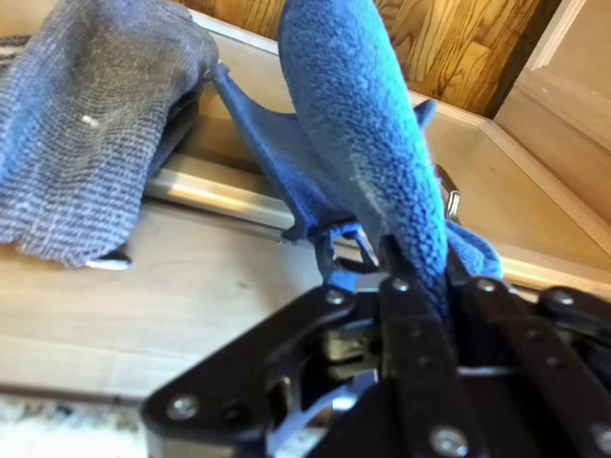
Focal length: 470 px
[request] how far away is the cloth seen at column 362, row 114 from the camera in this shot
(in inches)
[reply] The depth is 6.3 inches.
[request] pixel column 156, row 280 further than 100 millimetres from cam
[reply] Yes.
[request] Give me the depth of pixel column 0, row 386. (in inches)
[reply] 6.3 inches.
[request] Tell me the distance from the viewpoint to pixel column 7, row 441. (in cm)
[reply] Roughly 14.0 centimetres.
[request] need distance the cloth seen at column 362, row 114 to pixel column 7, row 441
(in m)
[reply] It comes to 0.147 metres.
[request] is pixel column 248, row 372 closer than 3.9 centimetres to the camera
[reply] No.
